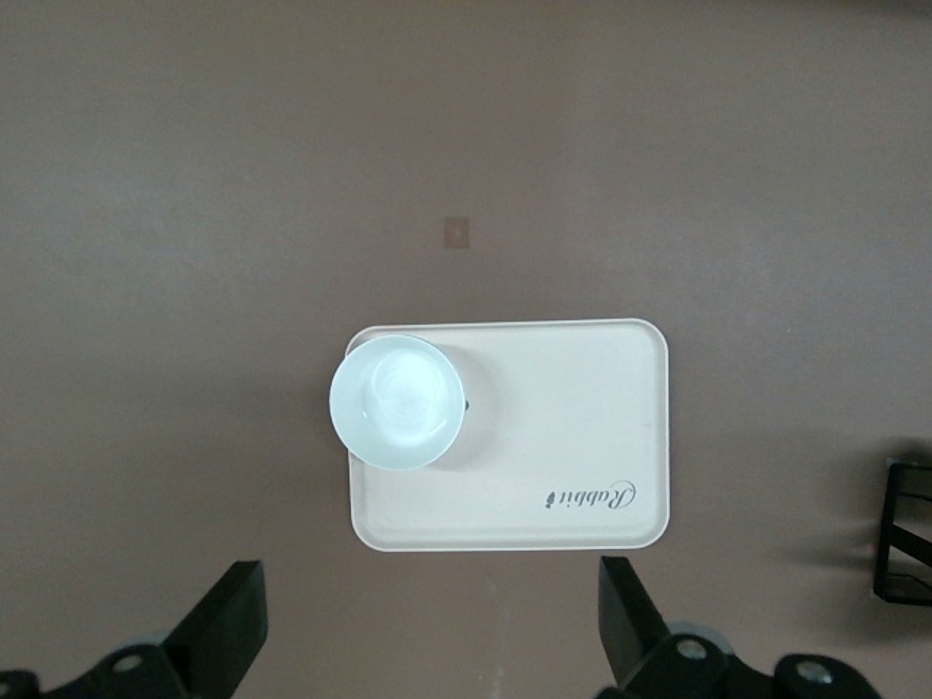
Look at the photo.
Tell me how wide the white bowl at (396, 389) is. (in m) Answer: 0.118
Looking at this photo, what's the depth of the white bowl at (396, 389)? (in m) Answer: 0.531
